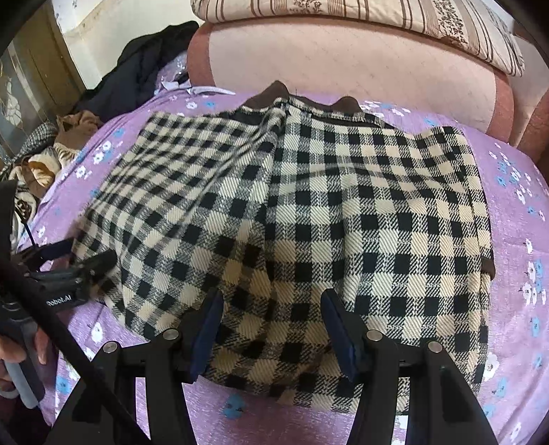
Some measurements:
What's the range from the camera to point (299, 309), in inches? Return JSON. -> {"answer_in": 5.3}
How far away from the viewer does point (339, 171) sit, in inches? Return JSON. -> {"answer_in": 7.0}
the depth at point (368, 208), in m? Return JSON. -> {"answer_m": 0.146}
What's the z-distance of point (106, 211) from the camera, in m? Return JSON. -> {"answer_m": 0.185}
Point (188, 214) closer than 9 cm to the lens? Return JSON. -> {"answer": false}
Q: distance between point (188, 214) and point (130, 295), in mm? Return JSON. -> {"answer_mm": 84}
